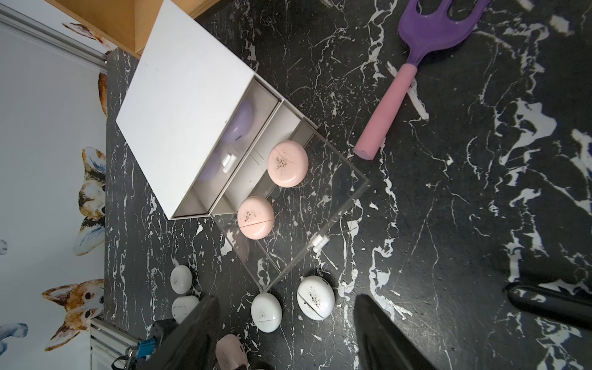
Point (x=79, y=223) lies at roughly 0.591 meters from the camera.
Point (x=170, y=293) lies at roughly 0.432 meters from the camera.
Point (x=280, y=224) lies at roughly 0.313 meters from the camera.
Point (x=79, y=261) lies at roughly 0.588 meters from the camera.
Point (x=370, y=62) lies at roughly 0.259 meters from the camera.
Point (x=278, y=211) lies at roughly 0.315 meters from the camera.
